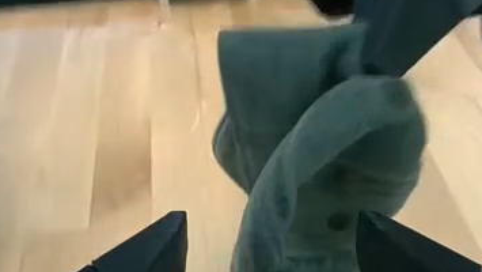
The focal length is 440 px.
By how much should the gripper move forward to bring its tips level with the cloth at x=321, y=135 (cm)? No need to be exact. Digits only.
2

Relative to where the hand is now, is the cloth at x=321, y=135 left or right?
right

